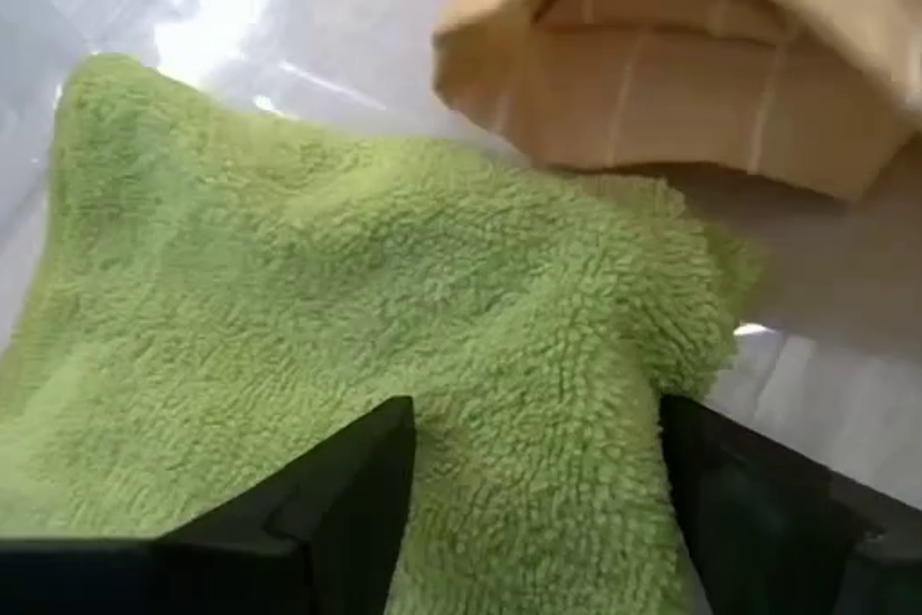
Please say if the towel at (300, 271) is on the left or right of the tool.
left

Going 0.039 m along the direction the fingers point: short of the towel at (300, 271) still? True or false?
false

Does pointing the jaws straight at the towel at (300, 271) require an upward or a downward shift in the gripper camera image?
up

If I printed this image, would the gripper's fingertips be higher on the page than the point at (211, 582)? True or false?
true

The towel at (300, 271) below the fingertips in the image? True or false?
false

